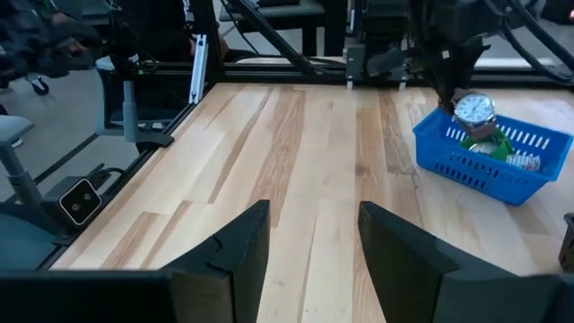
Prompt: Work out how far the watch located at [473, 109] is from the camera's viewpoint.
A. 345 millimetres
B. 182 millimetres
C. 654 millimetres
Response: A

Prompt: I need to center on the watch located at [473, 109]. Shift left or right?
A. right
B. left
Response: A

